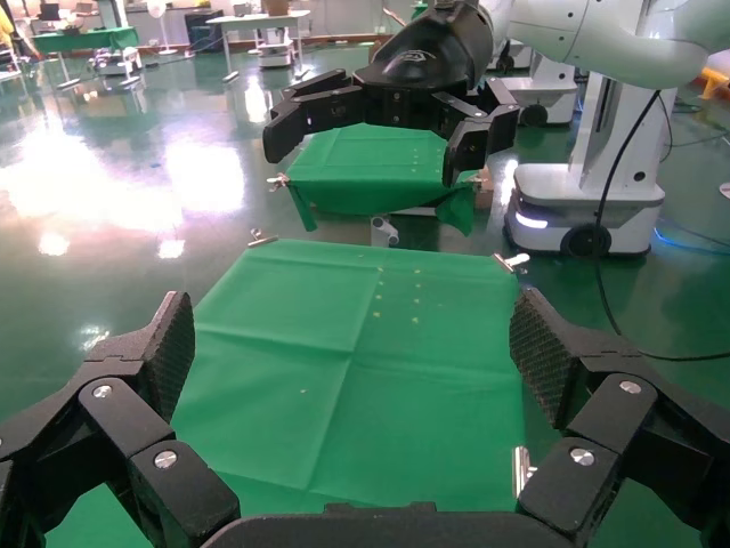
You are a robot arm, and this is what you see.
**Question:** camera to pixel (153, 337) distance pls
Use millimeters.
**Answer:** 125 mm

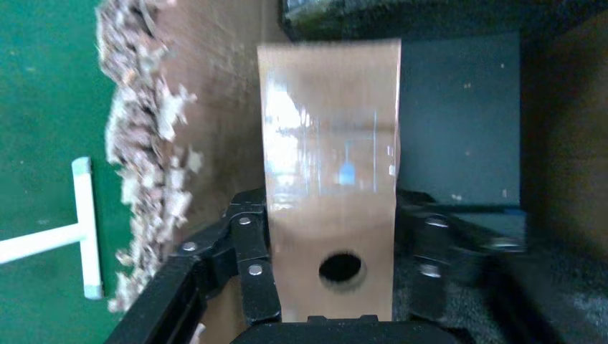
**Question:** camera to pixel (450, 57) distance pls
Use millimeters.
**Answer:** 280 mm

